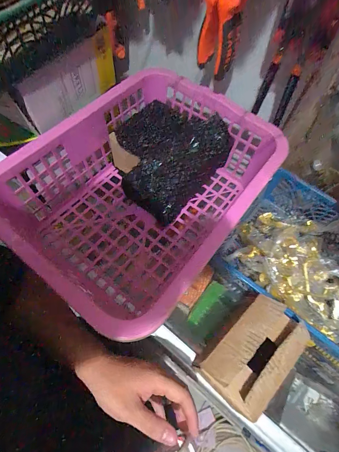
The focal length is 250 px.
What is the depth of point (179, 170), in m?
0.45
